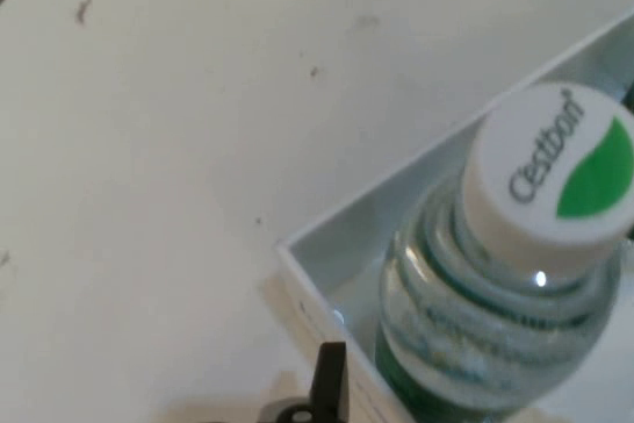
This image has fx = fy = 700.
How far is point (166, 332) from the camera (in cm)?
30.9
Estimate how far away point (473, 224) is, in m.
0.133
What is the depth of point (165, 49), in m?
0.359
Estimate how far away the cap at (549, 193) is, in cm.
12.9
